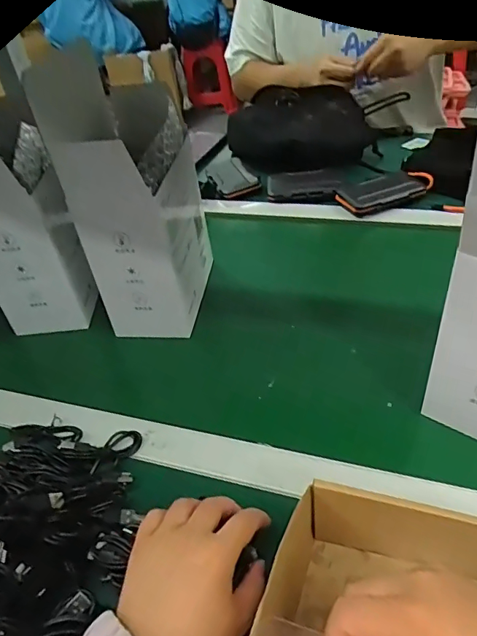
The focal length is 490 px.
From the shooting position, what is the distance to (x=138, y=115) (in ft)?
2.258

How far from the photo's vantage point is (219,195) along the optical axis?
817 millimetres

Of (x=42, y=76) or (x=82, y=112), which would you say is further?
(x=82, y=112)

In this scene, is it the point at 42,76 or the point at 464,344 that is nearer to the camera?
the point at 464,344

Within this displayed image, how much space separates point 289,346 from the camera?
2.666ft

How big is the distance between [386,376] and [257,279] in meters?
0.311

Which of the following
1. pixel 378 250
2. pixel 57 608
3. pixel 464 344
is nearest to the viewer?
pixel 57 608

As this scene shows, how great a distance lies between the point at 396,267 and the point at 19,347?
0.617 m

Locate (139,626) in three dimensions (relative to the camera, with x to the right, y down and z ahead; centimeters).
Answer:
(-6.2, 19.2, 30.2)

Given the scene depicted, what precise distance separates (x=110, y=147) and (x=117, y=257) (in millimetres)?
125

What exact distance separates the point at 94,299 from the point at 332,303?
1.325 ft

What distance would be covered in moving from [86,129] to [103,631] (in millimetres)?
440

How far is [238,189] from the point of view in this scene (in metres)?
0.823

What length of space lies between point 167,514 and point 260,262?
46.5cm

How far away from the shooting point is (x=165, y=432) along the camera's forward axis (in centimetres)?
47.7

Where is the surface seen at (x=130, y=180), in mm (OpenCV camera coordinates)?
(-95, -122, 430)

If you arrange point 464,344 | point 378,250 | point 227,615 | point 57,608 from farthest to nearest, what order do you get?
1. point 378,250
2. point 464,344
3. point 57,608
4. point 227,615

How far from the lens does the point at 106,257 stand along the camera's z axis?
506mm

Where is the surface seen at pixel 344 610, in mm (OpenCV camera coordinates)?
(55, 152, 251)

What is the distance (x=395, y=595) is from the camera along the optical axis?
0.791ft

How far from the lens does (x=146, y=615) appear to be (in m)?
0.305

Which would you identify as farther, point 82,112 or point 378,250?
point 378,250

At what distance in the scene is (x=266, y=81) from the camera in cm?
110.0
